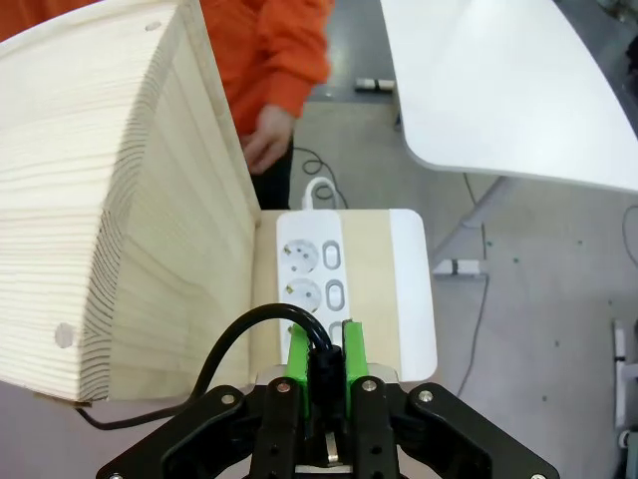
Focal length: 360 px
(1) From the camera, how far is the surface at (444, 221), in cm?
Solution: 146 cm.
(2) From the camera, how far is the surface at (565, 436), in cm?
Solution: 114 cm.
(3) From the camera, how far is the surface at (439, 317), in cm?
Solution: 132 cm.
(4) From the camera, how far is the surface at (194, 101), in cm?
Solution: 18 cm.
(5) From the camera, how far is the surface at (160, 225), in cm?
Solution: 15 cm.
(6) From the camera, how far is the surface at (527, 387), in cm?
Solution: 122 cm.
